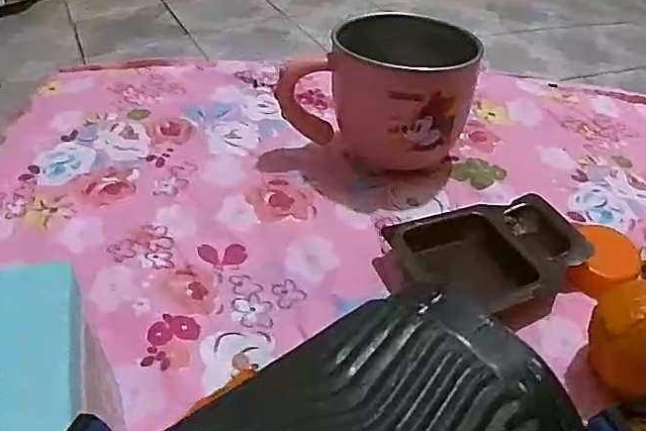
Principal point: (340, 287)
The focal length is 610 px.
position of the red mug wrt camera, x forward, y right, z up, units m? (0.278, 0.027, 0.085)
